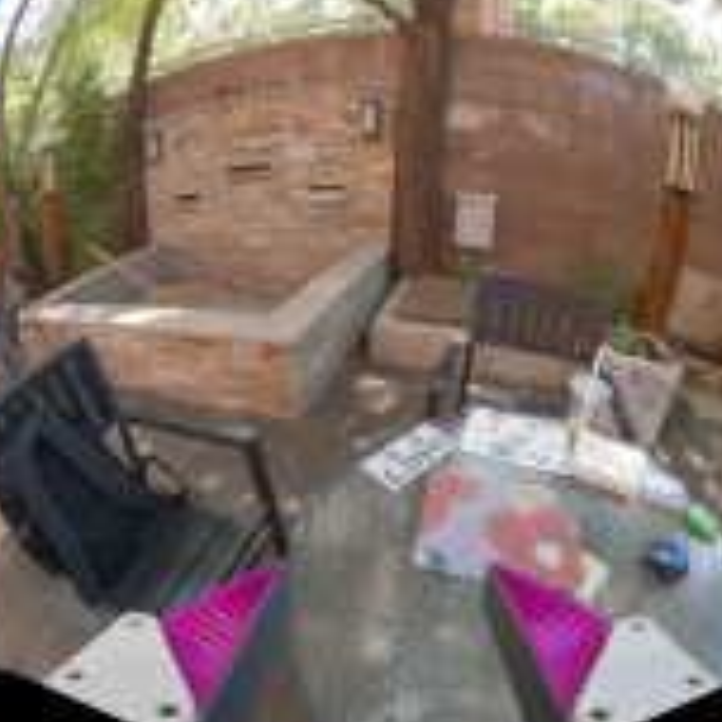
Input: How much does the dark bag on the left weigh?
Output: The photo can't show how much the bag weighs.
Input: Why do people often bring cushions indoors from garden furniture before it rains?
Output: Wet cushions take a long time to dry and can grow mould.
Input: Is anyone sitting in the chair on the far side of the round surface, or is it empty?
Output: It's empty
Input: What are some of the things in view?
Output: Chairs, a backpack, a glass table, a flowery mat, papers, a tree trunk, a stone basin, lamps and a wall
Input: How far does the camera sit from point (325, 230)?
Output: 343 centimeters
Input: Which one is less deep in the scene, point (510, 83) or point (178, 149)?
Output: Point (510, 83)
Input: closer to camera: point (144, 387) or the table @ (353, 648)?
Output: The table @ (353, 648)
